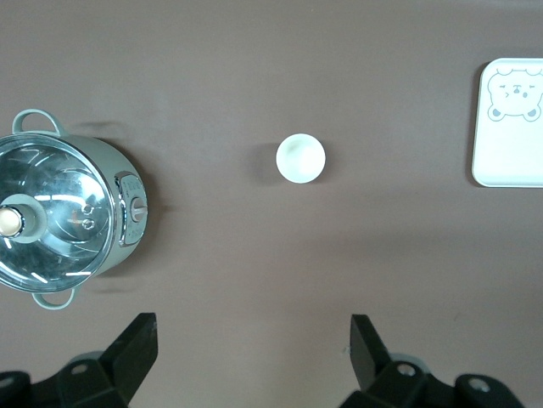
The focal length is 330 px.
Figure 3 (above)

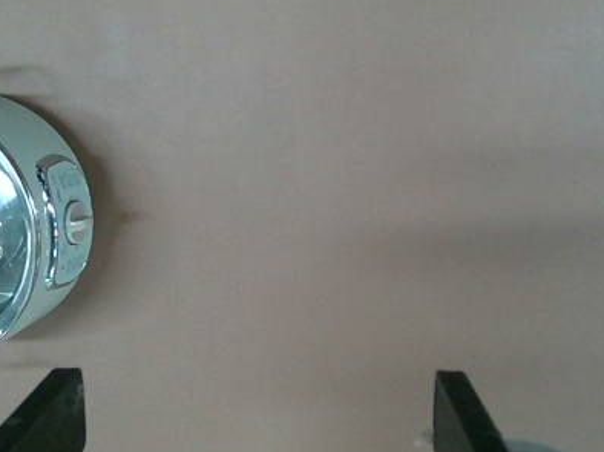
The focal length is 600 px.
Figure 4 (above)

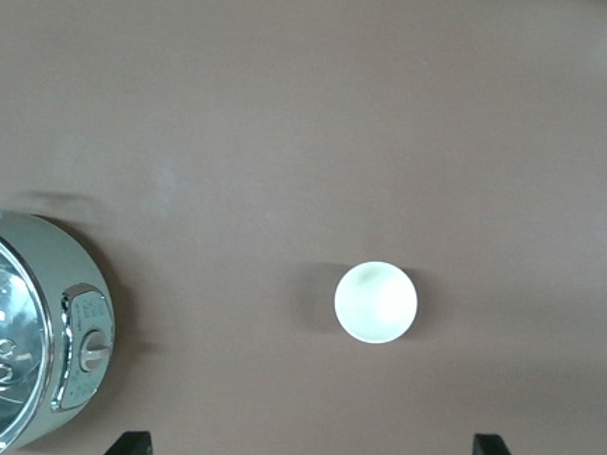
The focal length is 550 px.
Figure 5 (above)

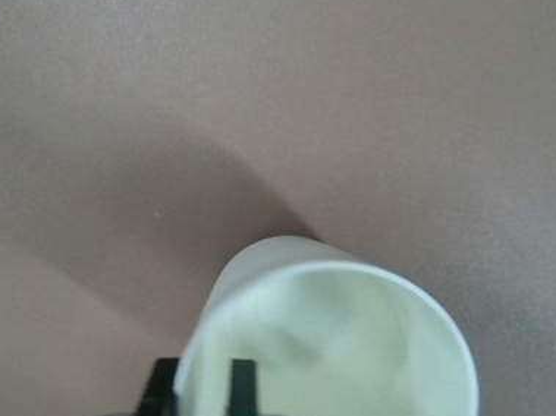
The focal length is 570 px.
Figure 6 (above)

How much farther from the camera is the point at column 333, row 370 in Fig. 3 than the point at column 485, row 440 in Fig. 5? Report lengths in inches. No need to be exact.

20 inches

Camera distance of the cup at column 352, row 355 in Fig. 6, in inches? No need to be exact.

Approx. 8 inches

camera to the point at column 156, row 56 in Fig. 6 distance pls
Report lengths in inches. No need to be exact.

Approx. 8 inches

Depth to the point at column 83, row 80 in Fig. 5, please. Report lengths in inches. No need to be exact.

Approx. 25 inches

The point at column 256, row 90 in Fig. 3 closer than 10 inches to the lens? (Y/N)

N

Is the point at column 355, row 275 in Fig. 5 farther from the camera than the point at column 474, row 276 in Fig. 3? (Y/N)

N

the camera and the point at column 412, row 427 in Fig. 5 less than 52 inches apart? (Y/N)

Y

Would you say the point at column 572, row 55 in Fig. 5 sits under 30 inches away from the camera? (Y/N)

Y

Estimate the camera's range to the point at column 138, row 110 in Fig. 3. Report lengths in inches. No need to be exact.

Approx. 23 inches

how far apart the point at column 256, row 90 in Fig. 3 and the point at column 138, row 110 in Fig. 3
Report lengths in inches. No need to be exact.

Approx. 9 inches

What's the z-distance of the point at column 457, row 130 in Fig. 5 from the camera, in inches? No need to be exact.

Approx. 23 inches

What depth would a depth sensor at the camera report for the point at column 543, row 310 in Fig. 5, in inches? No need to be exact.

Approx. 22 inches

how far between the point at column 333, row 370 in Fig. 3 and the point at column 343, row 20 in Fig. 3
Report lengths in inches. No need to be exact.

Approx. 26 inches

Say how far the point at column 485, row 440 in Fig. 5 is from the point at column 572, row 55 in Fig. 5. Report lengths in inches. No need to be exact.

Approx. 22 inches

